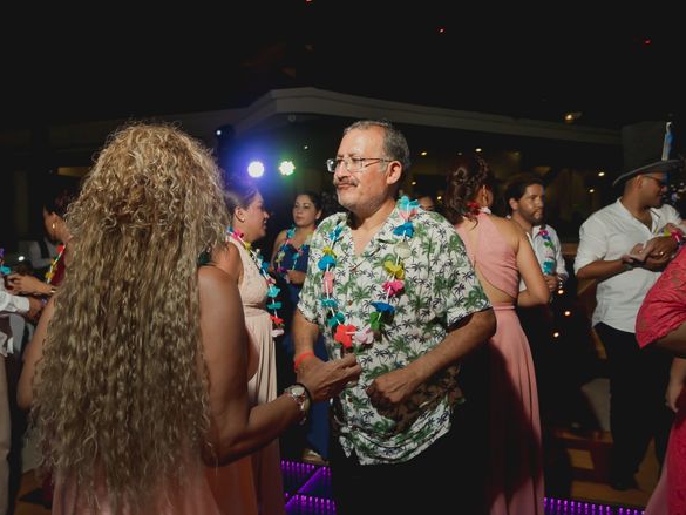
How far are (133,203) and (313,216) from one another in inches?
143

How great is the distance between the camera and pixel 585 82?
778 cm

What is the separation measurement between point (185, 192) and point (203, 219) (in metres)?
0.07

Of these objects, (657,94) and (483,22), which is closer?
(657,94)

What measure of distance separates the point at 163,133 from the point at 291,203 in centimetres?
1070

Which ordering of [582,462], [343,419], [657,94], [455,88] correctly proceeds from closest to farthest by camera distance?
[343,419], [582,462], [657,94], [455,88]

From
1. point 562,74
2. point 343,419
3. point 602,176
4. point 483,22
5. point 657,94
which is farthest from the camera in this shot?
point 602,176

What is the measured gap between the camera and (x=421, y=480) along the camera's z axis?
5.88ft

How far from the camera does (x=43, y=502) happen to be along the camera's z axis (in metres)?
2.88

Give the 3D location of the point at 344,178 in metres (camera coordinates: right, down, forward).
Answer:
(0.00, -0.29, 1.87)

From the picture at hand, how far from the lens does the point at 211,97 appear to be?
34.1 feet

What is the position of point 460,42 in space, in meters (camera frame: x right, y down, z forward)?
(1.79, -3.28, 7.69)

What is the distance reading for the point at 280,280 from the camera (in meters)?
4.54

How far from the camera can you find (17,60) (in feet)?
19.7

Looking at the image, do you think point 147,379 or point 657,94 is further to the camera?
point 657,94

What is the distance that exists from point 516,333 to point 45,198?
2.91 meters

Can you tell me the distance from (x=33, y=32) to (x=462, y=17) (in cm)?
499

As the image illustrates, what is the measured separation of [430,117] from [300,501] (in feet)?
29.1

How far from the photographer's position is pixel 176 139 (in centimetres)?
112

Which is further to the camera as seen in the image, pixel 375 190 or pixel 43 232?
pixel 43 232

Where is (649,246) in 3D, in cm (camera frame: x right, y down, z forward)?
(151, -5, 249)

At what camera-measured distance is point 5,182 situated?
10.9 meters

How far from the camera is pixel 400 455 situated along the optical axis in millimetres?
1758
